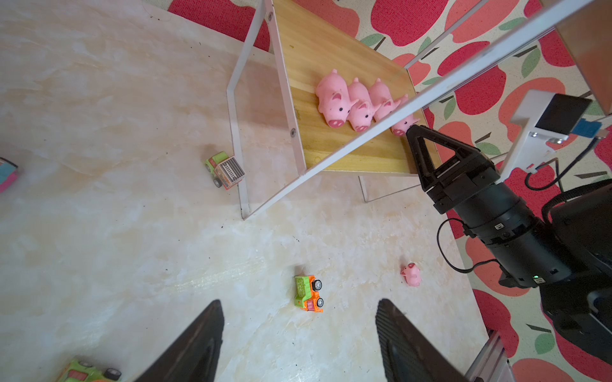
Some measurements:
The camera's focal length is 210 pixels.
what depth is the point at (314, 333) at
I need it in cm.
Approx. 31.4 centimeters.
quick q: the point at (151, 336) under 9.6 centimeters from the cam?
No.
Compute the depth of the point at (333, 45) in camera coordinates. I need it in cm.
Approx. 26.9 centimeters.
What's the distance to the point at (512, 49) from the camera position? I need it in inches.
Approx. 3.3 inches.
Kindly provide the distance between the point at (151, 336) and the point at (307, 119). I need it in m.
Approx. 0.253 meters.
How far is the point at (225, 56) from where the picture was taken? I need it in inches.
Approx. 14.7 inches.
